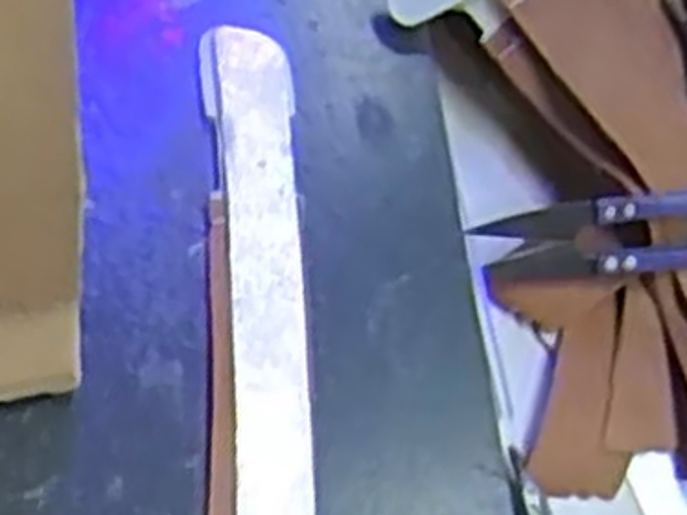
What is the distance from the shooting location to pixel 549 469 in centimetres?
33.0

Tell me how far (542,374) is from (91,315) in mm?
122

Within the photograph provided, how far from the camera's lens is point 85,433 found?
0.964 feet

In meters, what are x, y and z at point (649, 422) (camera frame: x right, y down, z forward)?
(0.079, 0.043, 0.338)

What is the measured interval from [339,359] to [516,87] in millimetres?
100

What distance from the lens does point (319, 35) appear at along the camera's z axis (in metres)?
0.36

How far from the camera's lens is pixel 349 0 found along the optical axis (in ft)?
1.21

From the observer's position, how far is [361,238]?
0.34 m

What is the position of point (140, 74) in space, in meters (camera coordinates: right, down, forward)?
(-0.057, -0.051, 0.345)

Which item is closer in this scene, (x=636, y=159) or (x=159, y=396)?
(x=159, y=396)

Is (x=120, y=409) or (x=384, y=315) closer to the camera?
(x=120, y=409)

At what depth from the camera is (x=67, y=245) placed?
268 mm

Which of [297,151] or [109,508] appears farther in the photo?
[297,151]

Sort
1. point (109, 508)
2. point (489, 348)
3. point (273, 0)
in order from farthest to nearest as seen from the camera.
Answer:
point (273, 0) → point (489, 348) → point (109, 508)

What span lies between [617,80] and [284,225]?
103 millimetres

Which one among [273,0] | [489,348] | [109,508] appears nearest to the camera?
[109,508]

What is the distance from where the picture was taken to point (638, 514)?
1.082 ft

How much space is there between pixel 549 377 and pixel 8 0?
0.616 ft

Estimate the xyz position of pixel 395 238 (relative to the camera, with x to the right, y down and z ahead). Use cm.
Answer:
(1.3, -0.5, 33.8)

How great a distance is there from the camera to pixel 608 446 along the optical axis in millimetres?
334

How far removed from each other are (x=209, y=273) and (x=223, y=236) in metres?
0.01

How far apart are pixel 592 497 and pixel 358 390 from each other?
0.218ft

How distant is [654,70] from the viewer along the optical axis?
35.6 cm
